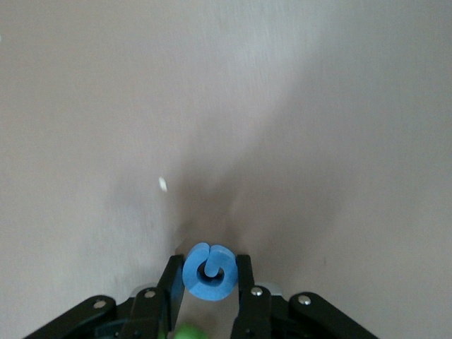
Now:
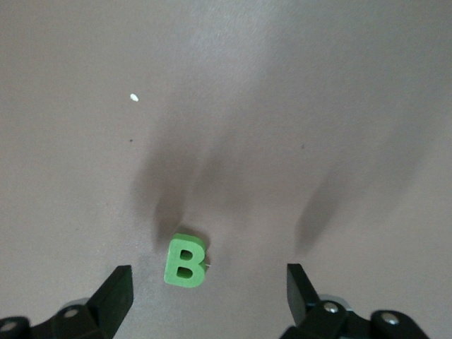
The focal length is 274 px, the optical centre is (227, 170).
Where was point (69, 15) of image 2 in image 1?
[113, 96]
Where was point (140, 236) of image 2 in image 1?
hidden
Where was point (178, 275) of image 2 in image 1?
out of view
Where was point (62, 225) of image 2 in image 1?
[66, 293]
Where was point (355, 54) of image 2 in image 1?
[394, 185]
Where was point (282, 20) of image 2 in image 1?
[326, 140]
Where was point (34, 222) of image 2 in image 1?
[38, 284]
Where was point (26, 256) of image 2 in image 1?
[23, 316]
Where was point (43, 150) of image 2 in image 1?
[61, 219]
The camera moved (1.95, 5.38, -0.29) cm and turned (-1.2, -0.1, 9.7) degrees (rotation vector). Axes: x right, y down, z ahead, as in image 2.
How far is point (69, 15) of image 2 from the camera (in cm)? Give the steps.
Same point in image 1: (113, 96)
Lens distortion: small
With the camera's turn undone = (113, 96) rotated by (1.2, 0.1, -9.7) degrees = (102, 110)
Parallax in y = 110 - 15 = 95 px
Pixels from centre = 110 - 170 = -60 px
Depth = (focal length * move down - pixels from centre * move ahead) / parallax = (274 * 5.38 - (-60) * (-0.29)) / 95 = (1474.12 - 17.4) / 95 = 1456.72 / 95 = 15.3 cm
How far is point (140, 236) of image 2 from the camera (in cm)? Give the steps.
Same point in image 1: hidden, so can't triangulate
Depth by eye ≈ 17.4 cm
